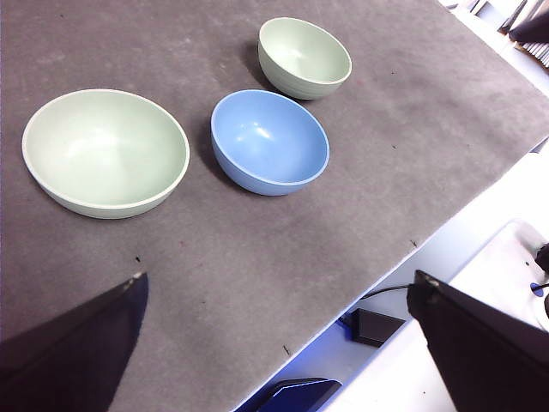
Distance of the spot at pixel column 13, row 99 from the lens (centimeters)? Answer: 40.9cm.
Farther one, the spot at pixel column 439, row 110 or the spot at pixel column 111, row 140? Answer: The spot at pixel column 439, row 110.
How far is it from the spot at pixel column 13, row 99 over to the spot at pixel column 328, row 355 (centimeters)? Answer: 46.1cm.
